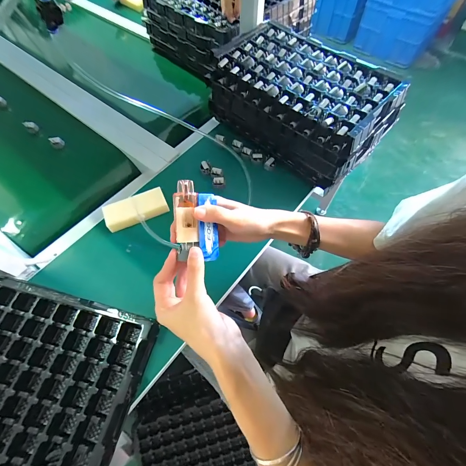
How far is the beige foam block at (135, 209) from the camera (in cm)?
51.8
